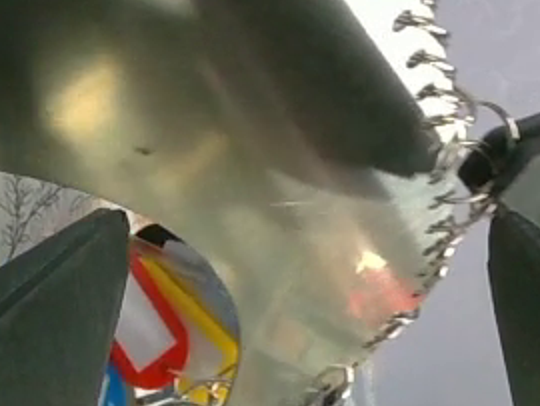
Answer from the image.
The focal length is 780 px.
The camera sees point x=101, y=135 at a depth of 0.100 m.
The camera sees point x=15, y=27 at a depth of 0.086 m.
The camera sees point x=535, y=137 at a depth of 0.158 m.
The camera sees point x=153, y=355 at a depth of 0.173 m.
